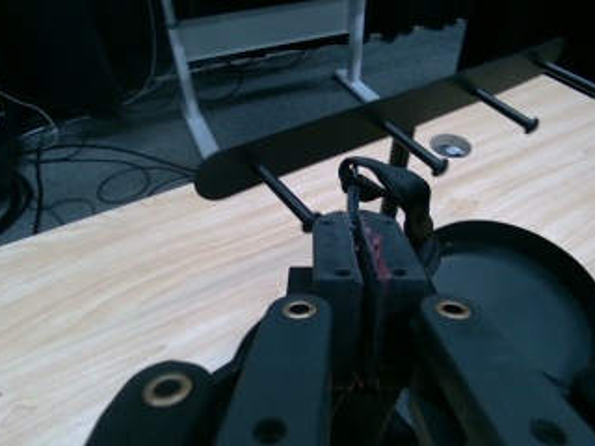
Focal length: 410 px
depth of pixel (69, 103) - 1.51 m
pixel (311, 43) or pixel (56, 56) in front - pixel (56, 56)
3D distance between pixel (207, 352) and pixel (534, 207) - 0.35 m
